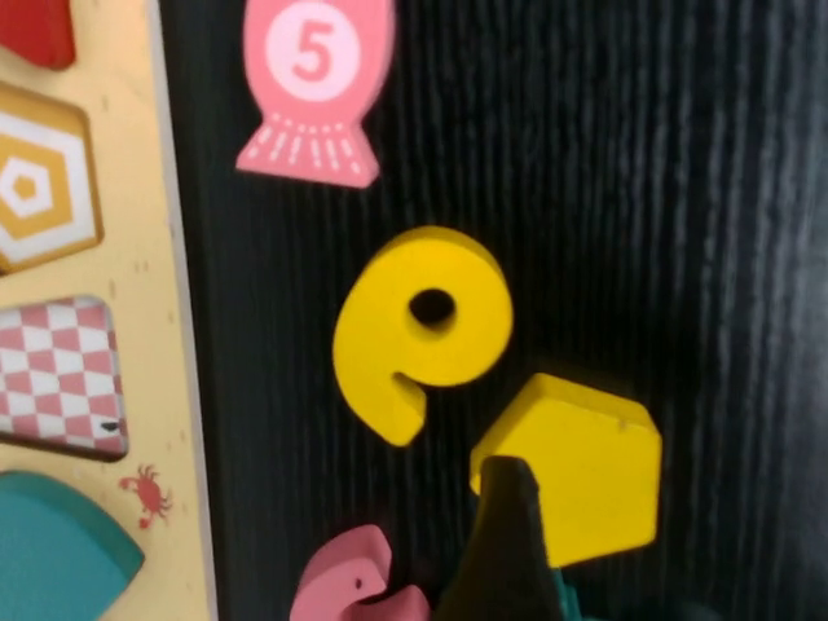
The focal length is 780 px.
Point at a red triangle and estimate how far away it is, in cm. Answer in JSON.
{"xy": [35, 26], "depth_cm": 12.8}
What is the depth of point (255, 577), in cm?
16.1
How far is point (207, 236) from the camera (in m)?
0.14
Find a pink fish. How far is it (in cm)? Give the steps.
Pixel: (317, 54)
Edge pixels: (250, 87), (378, 94)
Span in the image = sqrt((378 - 250)^2 + (94 - 87)^2) = 128 px
Real span ≈ 2.1 cm
Depth = focal length * real span / span in the image = 780 * 2.1 / 128 = 12.8 cm
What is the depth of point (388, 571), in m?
0.15
